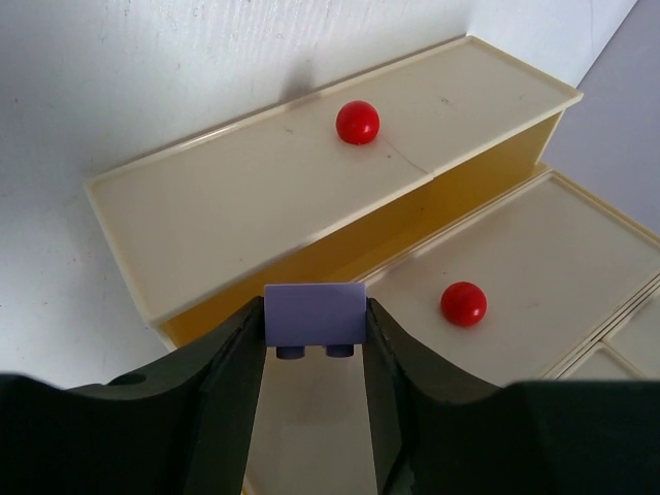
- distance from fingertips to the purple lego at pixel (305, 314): 1 in
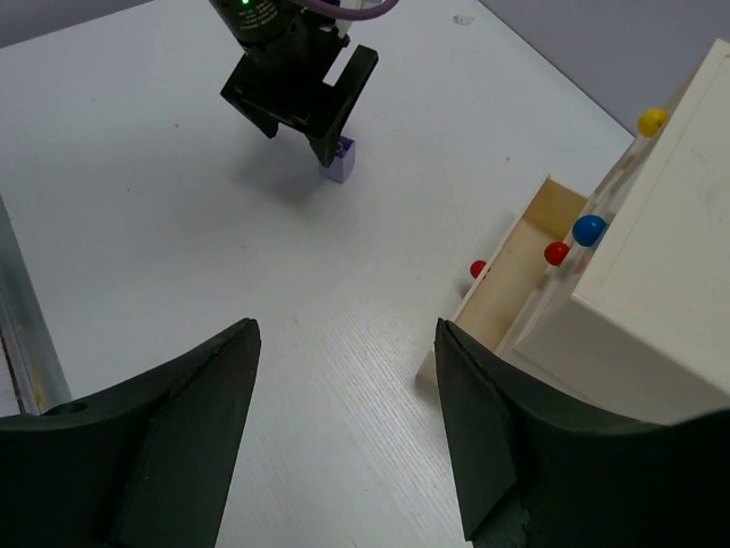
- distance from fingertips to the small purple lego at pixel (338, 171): 15 in
